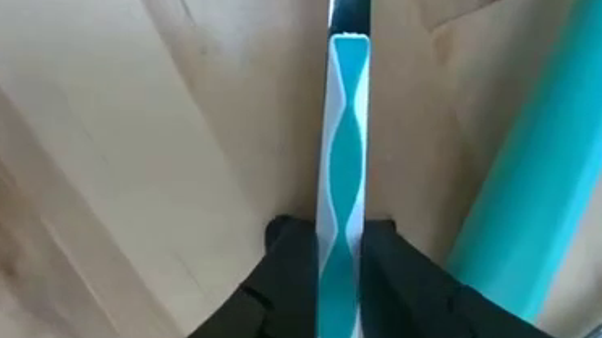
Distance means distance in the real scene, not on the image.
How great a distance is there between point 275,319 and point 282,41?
0.145 ft

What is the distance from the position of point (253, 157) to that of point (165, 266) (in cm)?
3.0

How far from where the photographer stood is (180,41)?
0.284 feet

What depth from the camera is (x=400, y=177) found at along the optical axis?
0.312ft

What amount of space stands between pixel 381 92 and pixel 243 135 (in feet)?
0.082

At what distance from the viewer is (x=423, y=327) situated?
65mm

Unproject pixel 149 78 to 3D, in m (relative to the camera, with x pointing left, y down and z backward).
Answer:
(0.026, -0.015, -0.089)

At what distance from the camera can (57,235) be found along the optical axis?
0.104 meters

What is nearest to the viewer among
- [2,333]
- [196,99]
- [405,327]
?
[405,327]

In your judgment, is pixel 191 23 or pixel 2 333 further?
pixel 2 333

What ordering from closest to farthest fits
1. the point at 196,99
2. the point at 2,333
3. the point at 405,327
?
the point at 405,327
the point at 196,99
the point at 2,333

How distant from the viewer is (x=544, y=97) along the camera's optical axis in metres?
0.080

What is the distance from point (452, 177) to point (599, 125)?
0.025 m

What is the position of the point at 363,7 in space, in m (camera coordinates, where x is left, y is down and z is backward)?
(-0.010, -0.025, -0.080)

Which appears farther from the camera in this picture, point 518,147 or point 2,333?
point 2,333

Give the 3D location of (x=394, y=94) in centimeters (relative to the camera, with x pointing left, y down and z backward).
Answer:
(-1.6, -1.2, -8.9)

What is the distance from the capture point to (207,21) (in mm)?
85

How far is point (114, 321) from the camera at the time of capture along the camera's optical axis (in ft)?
0.369

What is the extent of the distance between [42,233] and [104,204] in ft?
0.050

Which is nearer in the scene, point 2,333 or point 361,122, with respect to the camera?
point 361,122

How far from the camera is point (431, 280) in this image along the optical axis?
7.7 centimetres

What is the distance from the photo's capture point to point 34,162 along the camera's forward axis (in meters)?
0.097
